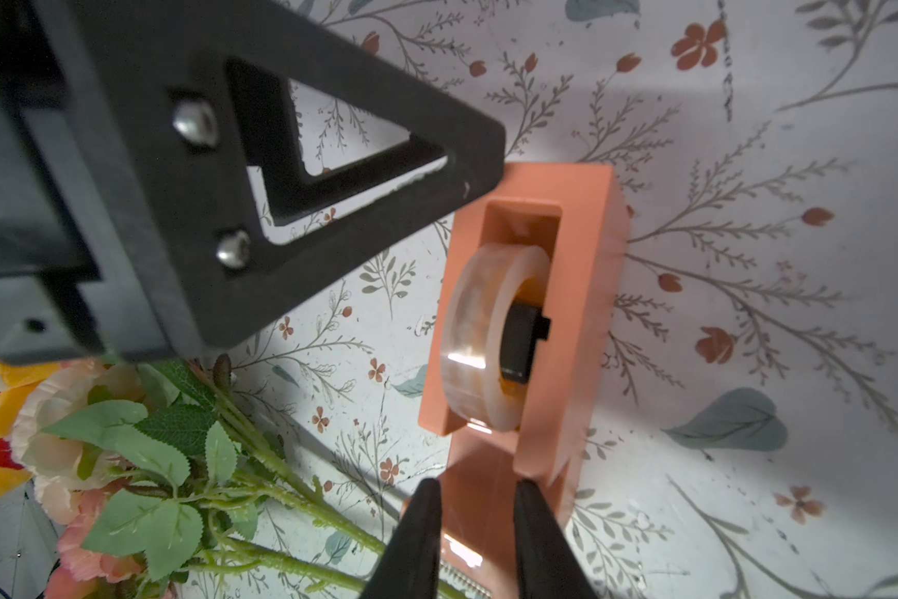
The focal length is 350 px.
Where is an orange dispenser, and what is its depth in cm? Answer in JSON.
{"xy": [555, 207], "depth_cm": 9.1}
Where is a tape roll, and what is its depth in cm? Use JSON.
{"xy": [506, 272], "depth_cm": 8.6}
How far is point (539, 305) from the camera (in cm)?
9.6
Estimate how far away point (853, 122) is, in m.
0.106
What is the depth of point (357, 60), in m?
0.069
